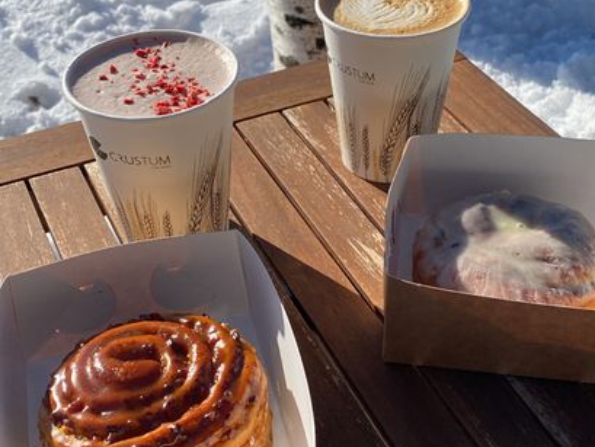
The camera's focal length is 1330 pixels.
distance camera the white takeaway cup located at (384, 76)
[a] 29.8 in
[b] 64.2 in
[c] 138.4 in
[a]
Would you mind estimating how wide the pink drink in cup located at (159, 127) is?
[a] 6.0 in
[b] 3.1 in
[b]
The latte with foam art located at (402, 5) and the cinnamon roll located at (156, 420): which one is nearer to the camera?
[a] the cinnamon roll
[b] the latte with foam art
[a]
